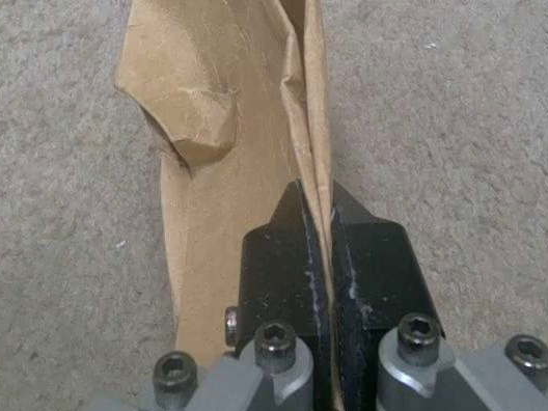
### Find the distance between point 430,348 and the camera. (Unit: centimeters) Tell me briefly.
Close to 8.9 cm.

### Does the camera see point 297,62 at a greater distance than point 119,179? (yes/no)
no

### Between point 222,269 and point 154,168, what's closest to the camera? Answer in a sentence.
The closer one is point 222,269.

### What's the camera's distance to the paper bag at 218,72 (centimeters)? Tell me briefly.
Depth: 19.1 cm.

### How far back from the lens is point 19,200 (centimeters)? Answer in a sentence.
Point 19,200 sits about 20.8 cm away.

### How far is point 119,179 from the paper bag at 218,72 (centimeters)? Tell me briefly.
5.8 cm or so.

